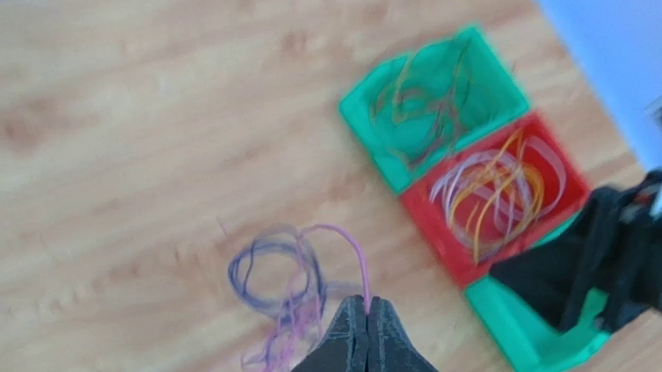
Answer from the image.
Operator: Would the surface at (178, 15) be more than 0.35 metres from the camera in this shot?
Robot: yes
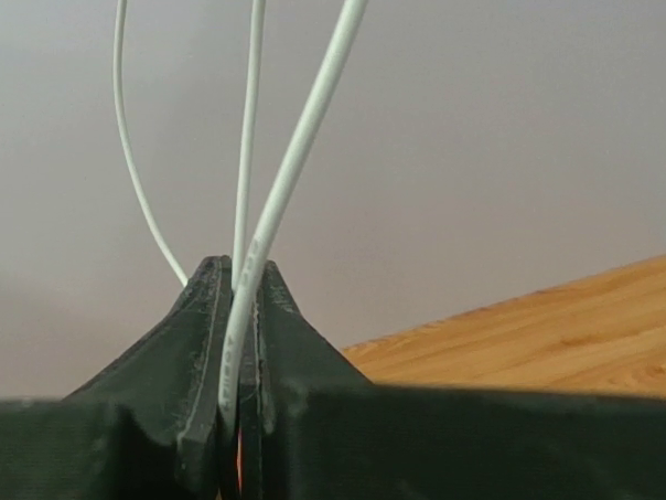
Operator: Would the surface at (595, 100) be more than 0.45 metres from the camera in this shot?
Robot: yes
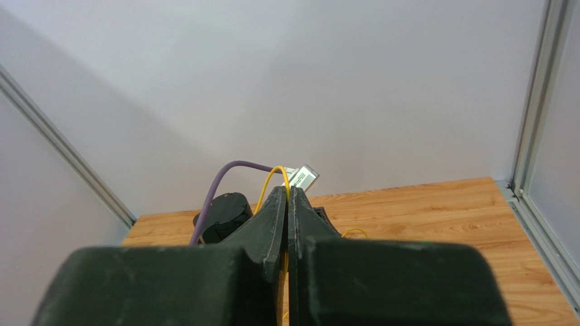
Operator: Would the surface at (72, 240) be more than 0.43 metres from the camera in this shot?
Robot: yes
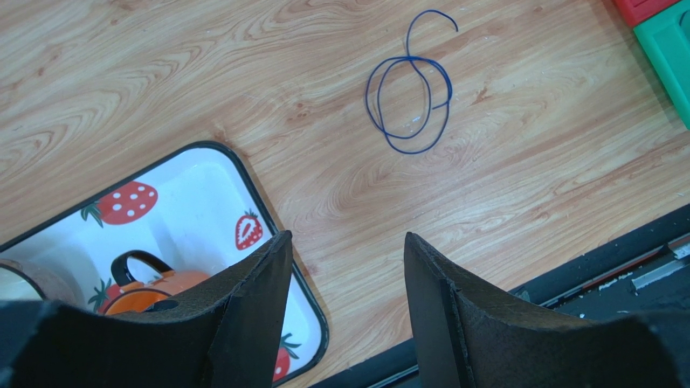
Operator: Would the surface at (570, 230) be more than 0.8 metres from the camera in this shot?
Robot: no
